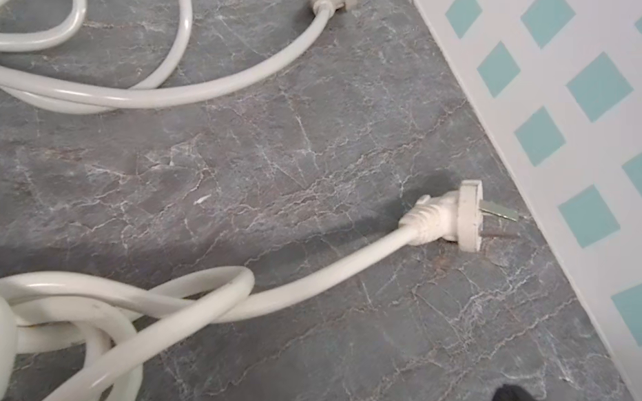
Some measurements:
[request] Give me the range from the camera to point x=143, y=105. Answer in millimeters. Number only.
[reply] 198
[request] Figure out whether point x=390, y=360 or point x=612, y=199 is nearer the camera.
[reply] point x=390, y=360
[request] Point x=439, y=352: more than 130 mm from the lens or not? (yes/no)
[reply] Yes
[request] What depth would a depth sensor at the camera report for point x=565, y=333 in millimeters? Number only.
[reply] 265
